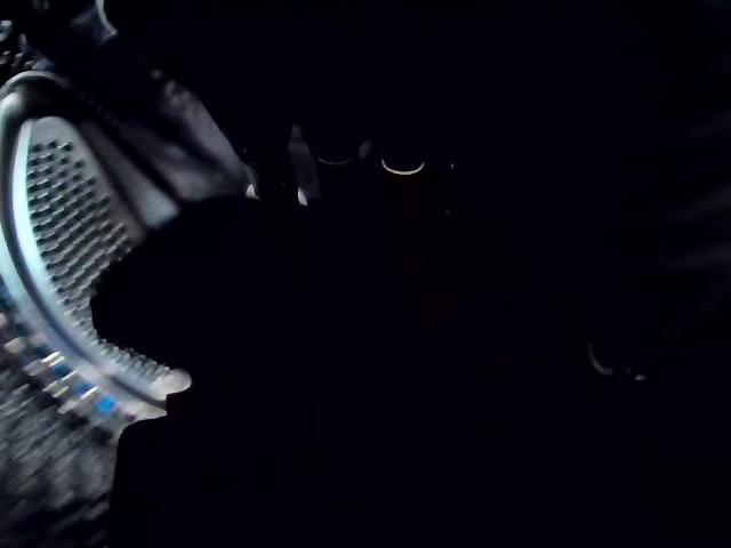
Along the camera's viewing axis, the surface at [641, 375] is 10.8 centimeters out.
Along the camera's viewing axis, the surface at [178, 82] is 11.7 centimeters out.
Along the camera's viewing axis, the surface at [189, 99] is 12.0 centimeters out.
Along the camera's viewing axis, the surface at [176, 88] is 11.8 centimeters out.
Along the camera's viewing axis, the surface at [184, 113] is 12.3 centimeters out.
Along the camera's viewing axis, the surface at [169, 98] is 12.1 centimeters out.
